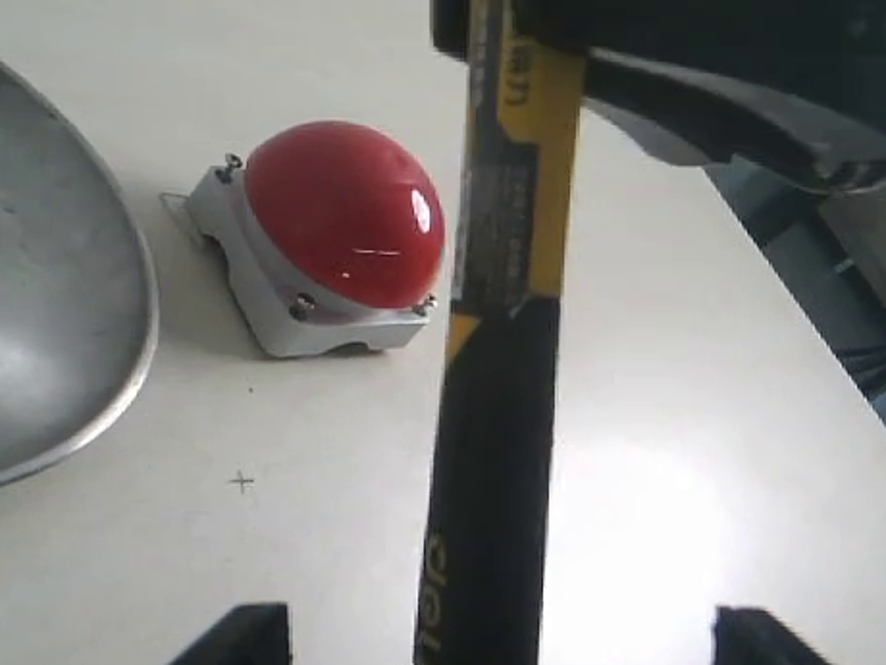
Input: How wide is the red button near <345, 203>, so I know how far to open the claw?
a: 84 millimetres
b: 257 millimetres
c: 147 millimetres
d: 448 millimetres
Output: a
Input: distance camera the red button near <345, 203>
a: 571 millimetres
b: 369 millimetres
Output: b
